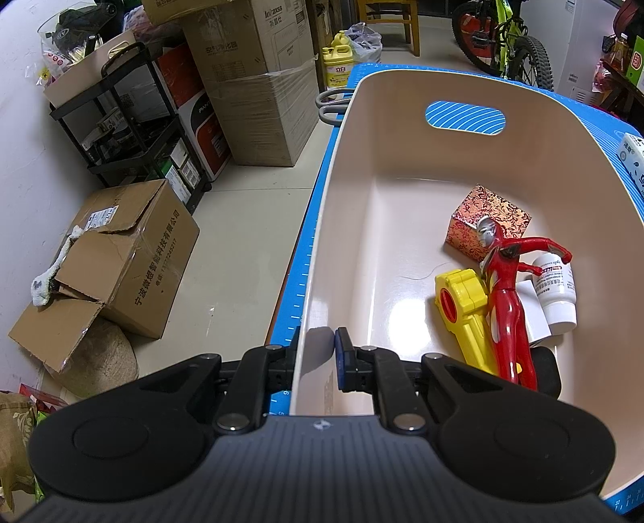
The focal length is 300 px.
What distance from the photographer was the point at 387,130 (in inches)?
10.14

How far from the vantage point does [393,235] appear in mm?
265

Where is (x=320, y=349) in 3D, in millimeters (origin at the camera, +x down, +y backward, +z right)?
(37, -127, -1)

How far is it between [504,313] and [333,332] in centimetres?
10.8

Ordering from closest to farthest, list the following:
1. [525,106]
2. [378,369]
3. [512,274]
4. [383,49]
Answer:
[378,369] < [512,274] < [525,106] < [383,49]

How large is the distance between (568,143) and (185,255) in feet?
3.044

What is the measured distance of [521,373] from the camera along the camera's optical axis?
0.485 feet

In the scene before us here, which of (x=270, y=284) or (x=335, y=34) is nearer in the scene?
(x=270, y=284)

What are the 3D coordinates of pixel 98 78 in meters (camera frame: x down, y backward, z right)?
(-0.445, -0.463, -0.541)

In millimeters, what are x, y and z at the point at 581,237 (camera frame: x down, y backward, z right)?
(-21, -182, 216)

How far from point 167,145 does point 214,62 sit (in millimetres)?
302

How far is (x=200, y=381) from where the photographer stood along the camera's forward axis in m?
0.072

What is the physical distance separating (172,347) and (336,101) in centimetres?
71.2

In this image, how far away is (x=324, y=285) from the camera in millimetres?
138

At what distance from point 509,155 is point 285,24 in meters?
0.822

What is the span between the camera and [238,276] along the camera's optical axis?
0.816 m

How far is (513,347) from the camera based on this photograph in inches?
5.89

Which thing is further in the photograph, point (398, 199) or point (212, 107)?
point (212, 107)

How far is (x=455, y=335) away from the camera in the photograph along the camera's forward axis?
0.683 feet

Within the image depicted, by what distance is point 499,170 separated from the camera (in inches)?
10.43

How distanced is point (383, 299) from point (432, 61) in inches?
73.58

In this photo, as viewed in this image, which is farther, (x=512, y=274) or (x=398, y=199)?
(x=398, y=199)

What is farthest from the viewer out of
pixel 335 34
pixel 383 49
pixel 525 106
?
pixel 383 49
